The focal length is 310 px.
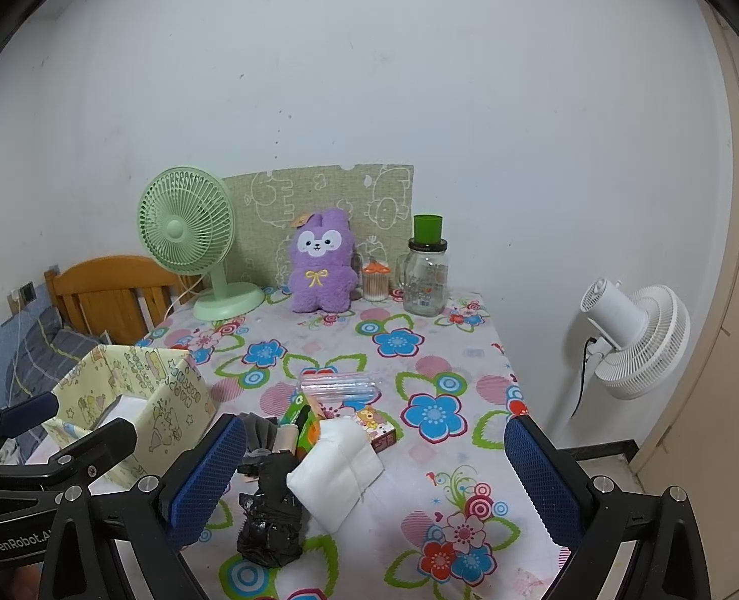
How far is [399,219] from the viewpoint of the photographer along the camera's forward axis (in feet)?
2.169

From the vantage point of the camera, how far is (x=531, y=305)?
27.59 inches

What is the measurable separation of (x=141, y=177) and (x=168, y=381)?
73.6cm

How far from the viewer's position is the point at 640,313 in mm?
481

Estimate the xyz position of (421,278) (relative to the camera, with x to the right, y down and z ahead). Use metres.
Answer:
(0.094, -0.040, 0.559)

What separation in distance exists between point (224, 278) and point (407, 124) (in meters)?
0.514

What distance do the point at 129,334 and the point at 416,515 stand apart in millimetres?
1089

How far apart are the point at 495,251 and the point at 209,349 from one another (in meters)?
0.625

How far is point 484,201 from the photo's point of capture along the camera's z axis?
62.2cm

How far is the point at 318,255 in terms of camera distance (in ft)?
1.955

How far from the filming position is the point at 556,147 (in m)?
0.543

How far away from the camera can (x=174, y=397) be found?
10.54 inches

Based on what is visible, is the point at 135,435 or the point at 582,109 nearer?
the point at 135,435

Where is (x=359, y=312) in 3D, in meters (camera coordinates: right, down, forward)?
(-0.020, 0.025, 0.608)

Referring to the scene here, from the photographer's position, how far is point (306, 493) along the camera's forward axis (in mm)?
203

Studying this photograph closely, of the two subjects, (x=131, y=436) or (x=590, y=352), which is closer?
(x=131, y=436)

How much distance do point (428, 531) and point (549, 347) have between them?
2.270 ft

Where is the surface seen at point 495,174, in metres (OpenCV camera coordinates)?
(0.269, -0.278, 0.593)

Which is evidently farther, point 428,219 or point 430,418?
point 428,219

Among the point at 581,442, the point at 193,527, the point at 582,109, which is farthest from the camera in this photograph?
the point at 581,442

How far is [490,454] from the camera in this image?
28.7cm

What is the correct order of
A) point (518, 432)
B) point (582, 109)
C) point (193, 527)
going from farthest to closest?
point (582, 109)
point (518, 432)
point (193, 527)

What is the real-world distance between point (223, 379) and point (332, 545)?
300 mm
